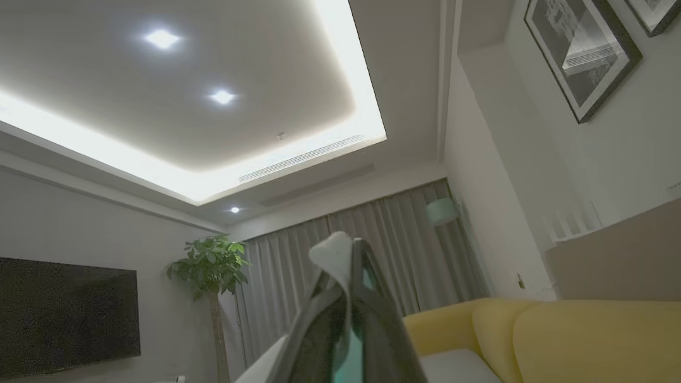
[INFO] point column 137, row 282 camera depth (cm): 270
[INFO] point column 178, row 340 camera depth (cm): 279
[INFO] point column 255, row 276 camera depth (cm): 398
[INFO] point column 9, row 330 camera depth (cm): 171
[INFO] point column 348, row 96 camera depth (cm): 275
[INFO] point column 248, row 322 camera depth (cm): 380
